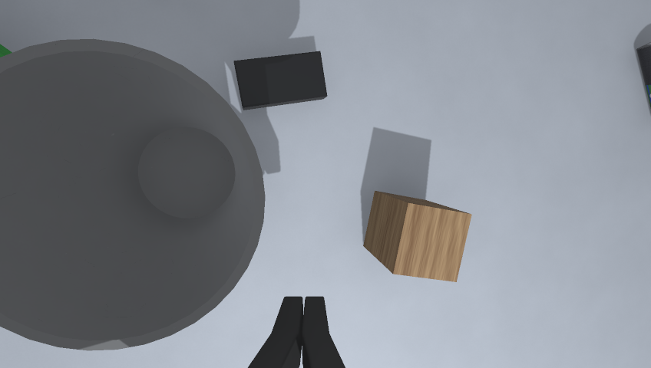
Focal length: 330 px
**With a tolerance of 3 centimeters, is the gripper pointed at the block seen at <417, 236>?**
no

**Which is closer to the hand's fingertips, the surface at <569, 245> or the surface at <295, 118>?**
surface at <295, 118>

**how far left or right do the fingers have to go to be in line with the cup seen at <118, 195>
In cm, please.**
9.6 left

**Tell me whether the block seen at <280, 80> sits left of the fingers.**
yes

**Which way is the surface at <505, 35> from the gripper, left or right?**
right

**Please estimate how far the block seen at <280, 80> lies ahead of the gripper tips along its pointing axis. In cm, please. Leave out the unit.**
8.1

